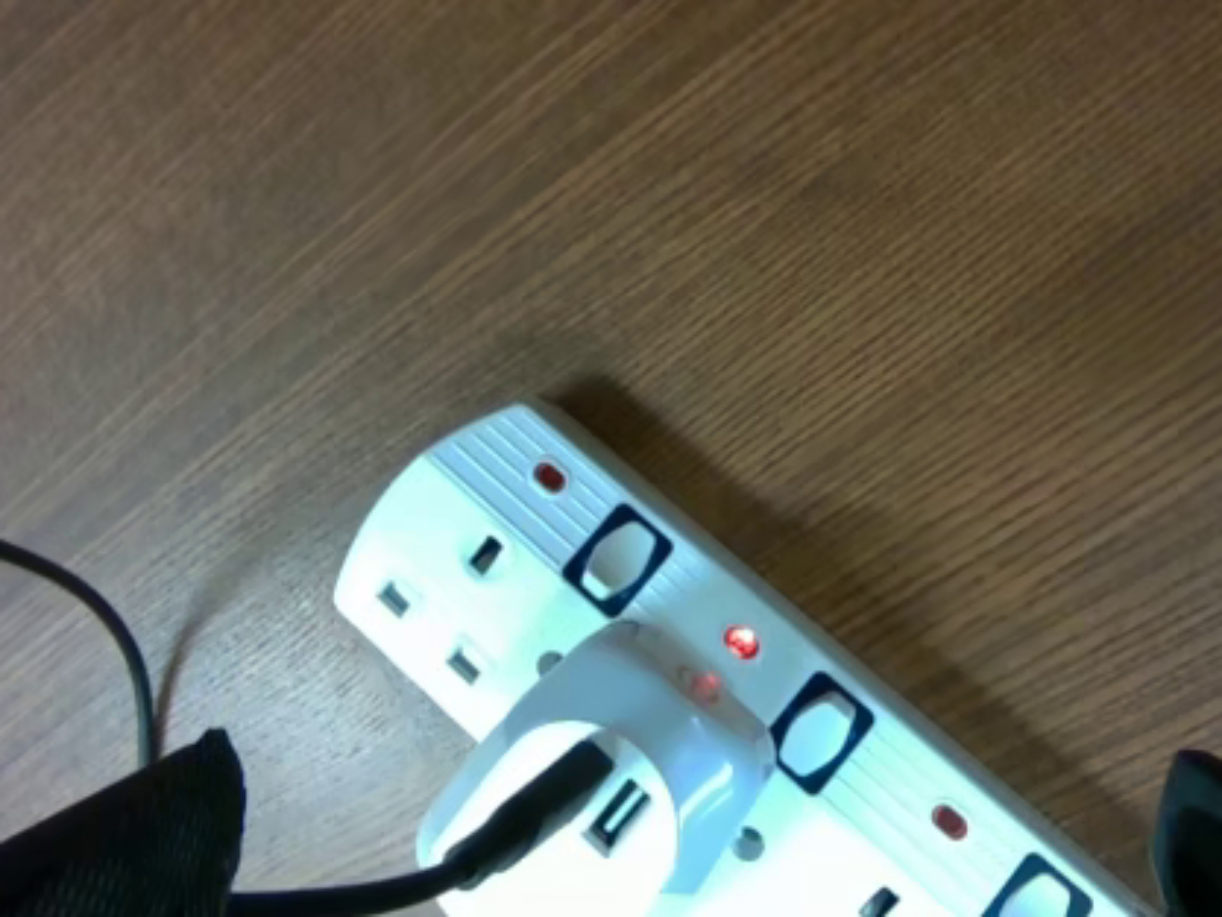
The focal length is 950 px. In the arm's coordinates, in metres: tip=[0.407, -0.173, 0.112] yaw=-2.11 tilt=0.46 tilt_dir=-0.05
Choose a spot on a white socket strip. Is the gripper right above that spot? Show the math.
White socket strip: at (848, 889)
Where the gripper would land: (828, 589)
Offset right in the picture ≈ 0.007 m
Offset up in the picture ≈ -0.056 m
Picture right, in the arm's axes = (cos(yaw), sin(yaw)) = (cos(-2.11), sin(-2.11)) = (-0.513, -0.858)
Picture up, in the arm's axes = (-sin(yaw), cos(yaw)) = (0.858, -0.513)
Move = offset right * picture right + offset up * picture up = 0.007 * (-0.513, -0.858) + (-0.056) * (0.858, -0.513) = (-0.052, 0.023) m
New position = tip + move = (0.407, -0.173) + (-0.052, 0.023) = (0.355, -0.150) m
Distance to move = sqrt((-0.052)^2 + 0.023^2) = 0.057 m
Lined up (within 0.02 m)? 0.057 >= 0.02, so no
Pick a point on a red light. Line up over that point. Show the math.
Red light: at (745, 643)
Where the gripper would land: (828, 589)
Offset right in the picture ≈ -0.015 m
Offset up in the picture ≈ -0.009 m
Picture right, in the arm's axes = (cos(yaw), sin(yaw)) = (cos(-2.11), sin(-2.11)) = (-0.513, -0.858)
Picture up, in the arm's axes = (-sin(yaw), cos(yaw)) = (0.858, -0.513)
Move = offset right * picture right + offset up * picture up = -0.015 * (-0.513, -0.858) + (-0.009) * (0.858, -0.513) = (0.000, 0.017) m
New position = tip + move = (0.407, -0.173) + (0.000, 0.017) = (0.407, -0.156) m
Distance to move = sqrt(0.000^2 + 0.017^2) = 0.017 m
Lined up before moving (within 0.02 m)? 0.017 < 0.02, so yes
